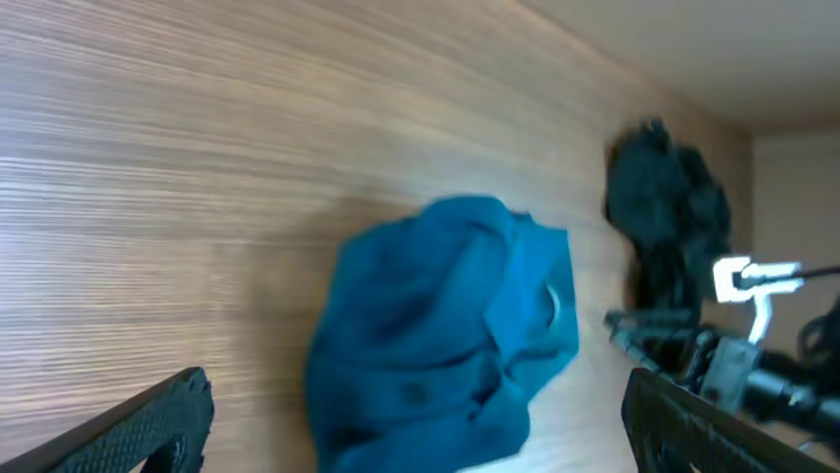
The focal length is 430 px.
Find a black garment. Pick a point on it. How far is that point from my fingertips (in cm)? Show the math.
Where the fingertips would meet: pixel (416, 388), depth ≈ 9.5 cm
Black garment: pixel (666, 199), depth ≈ 56.5 cm
Ahead = object depth - fingertip depth = 56.5 - 9.5 = 47.0 cm
Right of the fingertips ≈ 32.9 cm
Down from the fingertips ≈ -8.5 cm
Straight-line distance = √(ahead² + right² + down²) = √(47.0² + 32.9² + (-8.5)²) = 58.0 cm
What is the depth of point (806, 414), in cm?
33.4
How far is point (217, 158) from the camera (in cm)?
28.2
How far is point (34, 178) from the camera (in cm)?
23.0
